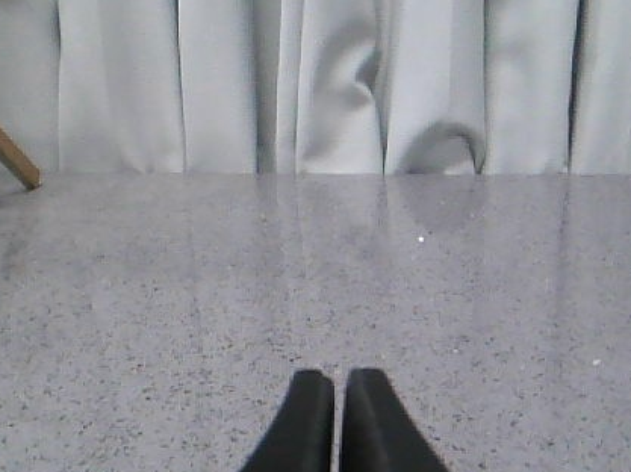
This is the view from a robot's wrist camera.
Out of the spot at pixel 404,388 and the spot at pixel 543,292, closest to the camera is the spot at pixel 404,388.
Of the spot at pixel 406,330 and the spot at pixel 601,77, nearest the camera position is the spot at pixel 406,330.
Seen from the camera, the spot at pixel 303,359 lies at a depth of 0.375 m.
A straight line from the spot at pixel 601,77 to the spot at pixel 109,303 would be 0.496 m long.
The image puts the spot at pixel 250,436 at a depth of 0.314 m.
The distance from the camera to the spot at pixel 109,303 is 0.449 m.
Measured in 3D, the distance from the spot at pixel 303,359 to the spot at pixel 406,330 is 0.063 m.
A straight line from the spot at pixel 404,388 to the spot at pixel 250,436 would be 0.077 m long.
